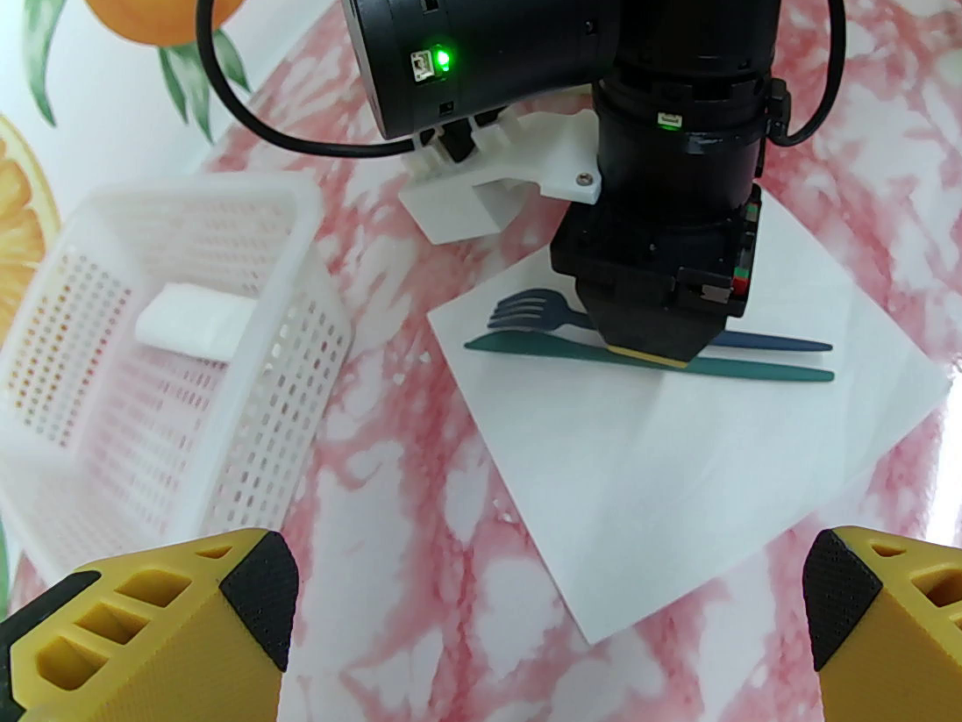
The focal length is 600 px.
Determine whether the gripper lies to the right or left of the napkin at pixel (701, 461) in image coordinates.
left
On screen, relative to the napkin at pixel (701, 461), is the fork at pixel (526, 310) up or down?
up
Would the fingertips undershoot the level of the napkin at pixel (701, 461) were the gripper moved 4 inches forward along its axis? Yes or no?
yes
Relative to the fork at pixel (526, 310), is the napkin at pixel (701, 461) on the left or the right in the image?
right
